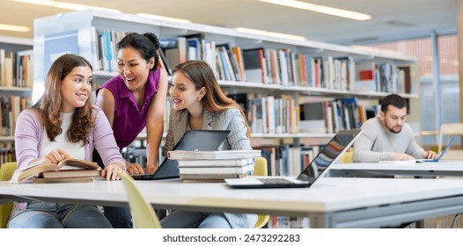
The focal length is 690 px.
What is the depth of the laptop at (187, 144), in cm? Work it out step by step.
Endpoints: (132, 176), (229, 131)
Real size ~ 41.6 cm
Apparent size = sqrt((229 - 132)**2 + (176 - 131)**2) = 107 px
Depth = focal length * real size / apparent size = 690 * 41.6 / 107 = 268.3 cm
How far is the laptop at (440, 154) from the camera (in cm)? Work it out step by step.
Endpoints: (417, 162), (454, 138)
Real size ~ 29.3 cm
Apparent size = sqrt((454 - 417)**2 + (162 - 138)**2) = 44 px
Depth = focal length * real size / apparent size = 690 * 29.3 / 44 = 459.5 cm
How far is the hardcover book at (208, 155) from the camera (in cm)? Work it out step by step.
Endpoints: (167, 155), (260, 154)
Real size ~ 33.1 cm
Apparent size = sqrt((260 - 167)**2 + (155 - 154)**2) = 93 px
Depth = focal length * real size / apparent size = 690 * 33.1 / 93 = 245.6 cm
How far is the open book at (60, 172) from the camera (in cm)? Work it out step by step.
Endpoints: (13, 173), (100, 166)
Real size ~ 32.2 cm
Apparent size = sqrt((100 - 13)**2 + (173 - 166)**2) = 87 px
Depth = focal length * real size / apparent size = 690 * 32.2 / 87 = 255.4 cm
